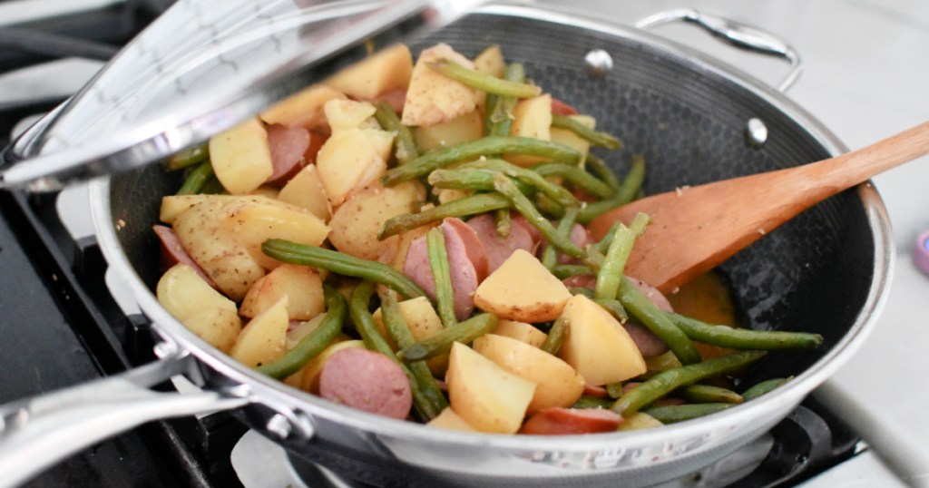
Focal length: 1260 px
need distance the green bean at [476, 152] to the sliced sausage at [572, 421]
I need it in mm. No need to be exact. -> approx. 155 mm
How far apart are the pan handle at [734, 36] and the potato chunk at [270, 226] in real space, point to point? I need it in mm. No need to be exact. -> approx. 237 mm
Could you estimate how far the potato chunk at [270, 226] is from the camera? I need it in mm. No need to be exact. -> approx. 499 mm
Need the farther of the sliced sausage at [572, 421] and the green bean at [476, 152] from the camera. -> the green bean
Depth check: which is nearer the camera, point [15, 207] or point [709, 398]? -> point [709, 398]
